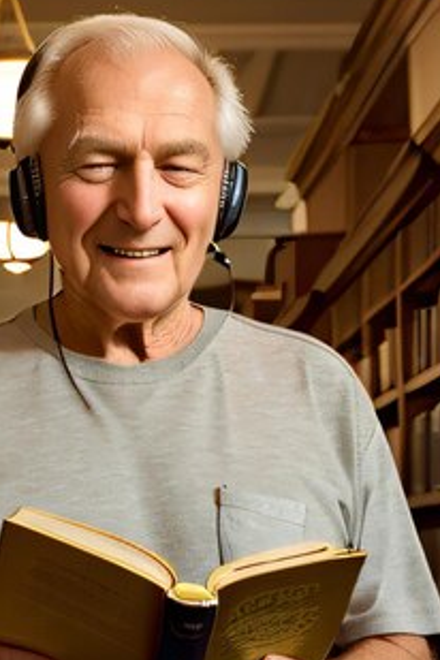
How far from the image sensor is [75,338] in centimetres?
184

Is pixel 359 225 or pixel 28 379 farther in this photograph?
pixel 359 225

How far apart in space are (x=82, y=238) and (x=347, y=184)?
21.8ft

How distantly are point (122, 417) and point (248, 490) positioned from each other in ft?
0.54

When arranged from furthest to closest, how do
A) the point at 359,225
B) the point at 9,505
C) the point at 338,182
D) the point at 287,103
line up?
the point at 287,103 > the point at 338,182 > the point at 359,225 > the point at 9,505

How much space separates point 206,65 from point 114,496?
0.53 metres

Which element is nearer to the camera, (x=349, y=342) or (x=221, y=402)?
(x=221, y=402)

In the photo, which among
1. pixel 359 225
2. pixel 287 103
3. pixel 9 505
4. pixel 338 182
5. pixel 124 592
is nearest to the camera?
pixel 124 592

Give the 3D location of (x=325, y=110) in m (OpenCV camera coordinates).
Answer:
(0.55, -1.14, 8.35)

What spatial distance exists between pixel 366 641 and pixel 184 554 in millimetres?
220

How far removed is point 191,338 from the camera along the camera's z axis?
187 cm

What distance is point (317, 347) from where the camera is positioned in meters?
1.87

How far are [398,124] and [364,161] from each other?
273mm

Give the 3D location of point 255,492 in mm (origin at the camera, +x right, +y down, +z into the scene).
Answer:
(39, 178, 1731)

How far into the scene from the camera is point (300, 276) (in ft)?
28.7

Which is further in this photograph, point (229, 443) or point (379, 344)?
point (379, 344)

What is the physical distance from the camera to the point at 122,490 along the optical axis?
67.3 inches

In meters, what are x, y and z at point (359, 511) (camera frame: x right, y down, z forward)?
(0.16, 0.21, 1.80)

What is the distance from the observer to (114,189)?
1.80 metres

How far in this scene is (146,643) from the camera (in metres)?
1.32

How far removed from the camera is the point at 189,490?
1.71 meters

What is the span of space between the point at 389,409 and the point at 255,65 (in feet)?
10.7

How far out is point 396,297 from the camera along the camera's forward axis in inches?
252
